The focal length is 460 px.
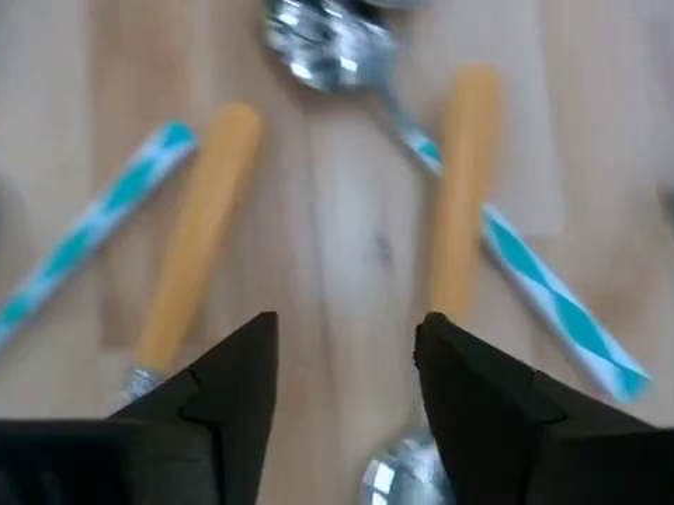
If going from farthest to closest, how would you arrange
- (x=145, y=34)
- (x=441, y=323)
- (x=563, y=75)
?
(x=563, y=75) → (x=145, y=34) → (x=441, y=323)

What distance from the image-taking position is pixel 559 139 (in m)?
0.19

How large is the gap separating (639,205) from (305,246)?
5.32 inches

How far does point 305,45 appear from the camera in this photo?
16.1 cm

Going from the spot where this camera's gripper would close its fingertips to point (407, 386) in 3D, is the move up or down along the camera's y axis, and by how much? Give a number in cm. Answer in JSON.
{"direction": "down", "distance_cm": 2.9}

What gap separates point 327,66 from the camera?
16.0 centimetres

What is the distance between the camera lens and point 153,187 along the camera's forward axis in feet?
0.50

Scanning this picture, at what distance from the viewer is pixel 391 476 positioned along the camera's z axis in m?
0.16

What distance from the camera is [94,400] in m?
0.15

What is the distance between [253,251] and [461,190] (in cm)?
7.6

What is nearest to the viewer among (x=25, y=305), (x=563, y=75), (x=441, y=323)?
(x=441, y=323)

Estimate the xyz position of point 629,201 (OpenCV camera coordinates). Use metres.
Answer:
(0.116, -0.020, 0.189)

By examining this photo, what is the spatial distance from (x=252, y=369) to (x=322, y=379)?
9.0 cm

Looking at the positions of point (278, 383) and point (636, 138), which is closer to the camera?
point (278, 383)

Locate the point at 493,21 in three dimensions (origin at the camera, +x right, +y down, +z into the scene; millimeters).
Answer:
(62, -92, 186)

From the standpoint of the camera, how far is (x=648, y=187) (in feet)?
0.63

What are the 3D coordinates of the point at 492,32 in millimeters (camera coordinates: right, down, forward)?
(61, -87, 186)

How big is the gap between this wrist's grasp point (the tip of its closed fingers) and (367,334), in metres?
0.06

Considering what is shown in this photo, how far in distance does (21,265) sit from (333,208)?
11.0 cm

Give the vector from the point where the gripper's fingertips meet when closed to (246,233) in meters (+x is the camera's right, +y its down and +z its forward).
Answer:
(-0.035, -0.026, 0.052)

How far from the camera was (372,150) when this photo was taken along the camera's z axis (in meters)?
0.17

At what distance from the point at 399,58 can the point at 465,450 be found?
14.6 cm

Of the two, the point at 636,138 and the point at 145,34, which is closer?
the point at 145,34

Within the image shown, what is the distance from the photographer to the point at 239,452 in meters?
0.07

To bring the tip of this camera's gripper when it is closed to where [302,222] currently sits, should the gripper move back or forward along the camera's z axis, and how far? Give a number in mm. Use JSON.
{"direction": "forward", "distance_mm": 56}

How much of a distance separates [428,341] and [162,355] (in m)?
0.09

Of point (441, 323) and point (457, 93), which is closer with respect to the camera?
point (441, 323)
